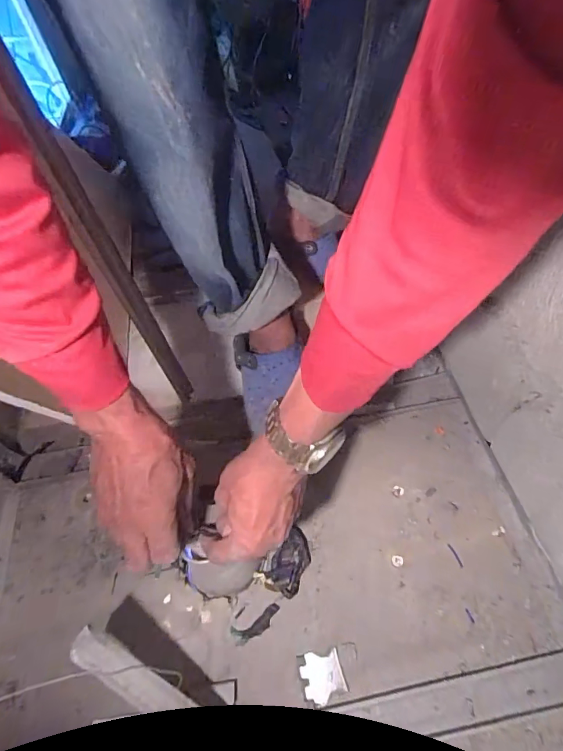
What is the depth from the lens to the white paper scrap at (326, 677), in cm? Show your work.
Edge pixels: (312, 652), (325, 706)
Physical size across the view: about 6.9 cm
Apparent size = sqrt((325 - 312)^2 + (706 - 652)^2) = 56 px
Focal length: about 430 px
Distance = focal length * physical size / apparent size = 430 * 6.9 / 56 = 53.0 cm
